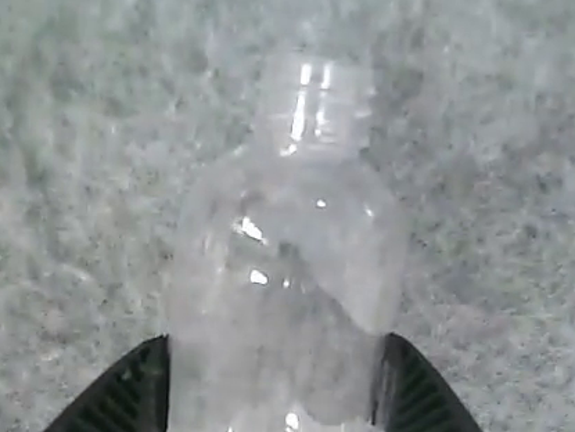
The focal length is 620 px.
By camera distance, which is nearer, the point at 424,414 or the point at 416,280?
the point at 424,414

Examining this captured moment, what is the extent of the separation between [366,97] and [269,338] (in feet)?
0.172

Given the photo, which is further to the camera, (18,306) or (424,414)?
(18,306)

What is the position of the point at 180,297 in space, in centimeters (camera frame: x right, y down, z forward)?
(-2.2, 1.7, 13.0)

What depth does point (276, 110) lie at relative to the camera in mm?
121

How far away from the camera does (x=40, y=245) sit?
132mm

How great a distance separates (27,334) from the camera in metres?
0.139

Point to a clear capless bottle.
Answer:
(281, 274)

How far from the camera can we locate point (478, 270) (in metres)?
0.135

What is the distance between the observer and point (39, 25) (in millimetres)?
119

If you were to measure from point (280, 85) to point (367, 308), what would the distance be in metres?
0.048

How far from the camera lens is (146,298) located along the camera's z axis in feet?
0.444

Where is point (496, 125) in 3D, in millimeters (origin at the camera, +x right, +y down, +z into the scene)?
(41, -18, 126)

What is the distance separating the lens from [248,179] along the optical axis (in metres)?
0.120

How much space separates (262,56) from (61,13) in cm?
3.7

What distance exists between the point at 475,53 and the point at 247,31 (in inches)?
1.72

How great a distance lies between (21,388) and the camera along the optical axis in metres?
0.143
